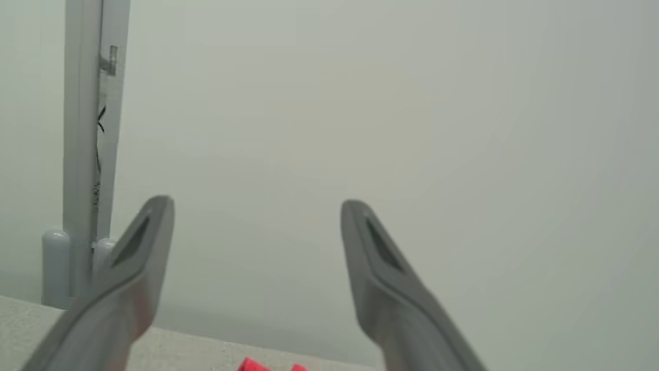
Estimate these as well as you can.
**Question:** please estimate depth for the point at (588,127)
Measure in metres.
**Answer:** Maybe 0.51m.

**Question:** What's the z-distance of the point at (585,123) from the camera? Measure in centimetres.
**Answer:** I'd estimate 50cm.

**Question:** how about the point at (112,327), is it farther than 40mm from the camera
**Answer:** yes

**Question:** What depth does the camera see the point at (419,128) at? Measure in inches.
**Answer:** Roughly 19in from the viewpoint.

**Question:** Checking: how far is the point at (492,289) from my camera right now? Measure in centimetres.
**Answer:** The point at (492,289) sits about 60cm away.

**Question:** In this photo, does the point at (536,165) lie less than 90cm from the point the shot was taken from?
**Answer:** yes

